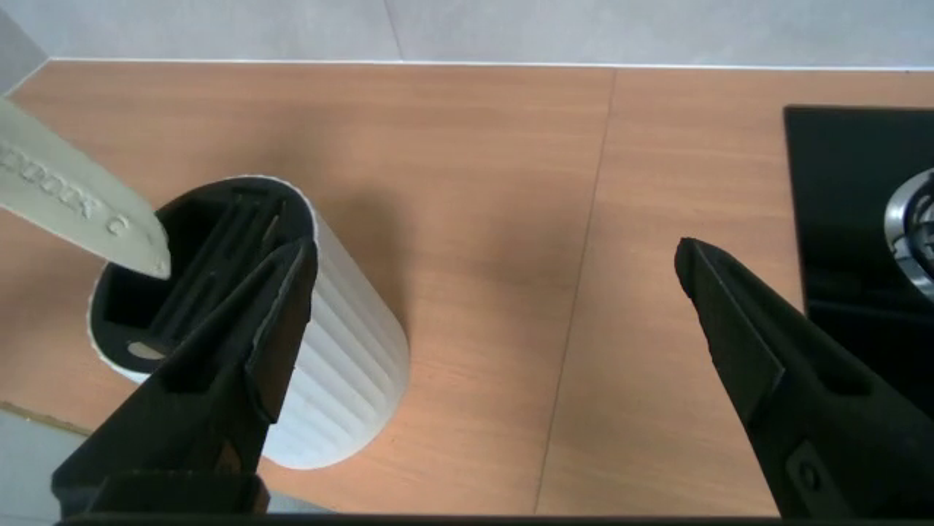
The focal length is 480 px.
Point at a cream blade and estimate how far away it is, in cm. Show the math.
Pixel: (67, 181)
Endpoints: (51, 232), (98, 167)
Apparent size = √((98 − 51)² + (232 − 167)²) = 80 px
Real size ≈ 3.8 cm
Depth = focal length × real size / apparent size = 480 × 3.8 / 80 = 22.8 cm
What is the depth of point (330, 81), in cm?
73.3
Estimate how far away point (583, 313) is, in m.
0.435
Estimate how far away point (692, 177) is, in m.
0.500
